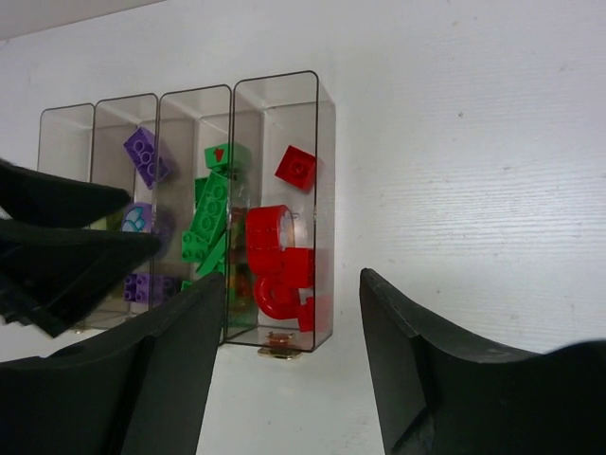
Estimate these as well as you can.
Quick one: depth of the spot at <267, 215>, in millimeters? 331 millimeters from the camera.
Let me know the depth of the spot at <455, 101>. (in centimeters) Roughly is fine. It's 32 centimeters away.
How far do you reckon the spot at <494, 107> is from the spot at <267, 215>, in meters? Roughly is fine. Somewhere around 0.21 meters.
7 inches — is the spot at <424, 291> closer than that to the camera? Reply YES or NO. NO
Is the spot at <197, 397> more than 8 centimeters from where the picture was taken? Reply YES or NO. YES
